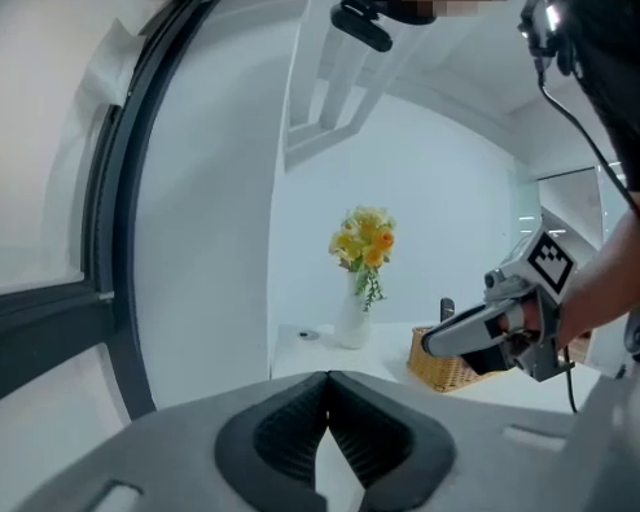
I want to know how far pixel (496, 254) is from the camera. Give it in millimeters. 1624
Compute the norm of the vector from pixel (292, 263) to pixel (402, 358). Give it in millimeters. 987
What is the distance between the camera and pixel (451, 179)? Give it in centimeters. 154.4
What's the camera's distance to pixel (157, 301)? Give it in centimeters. 28.3
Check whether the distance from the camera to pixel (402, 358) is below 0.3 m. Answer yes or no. No.
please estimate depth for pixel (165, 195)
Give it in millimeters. 290
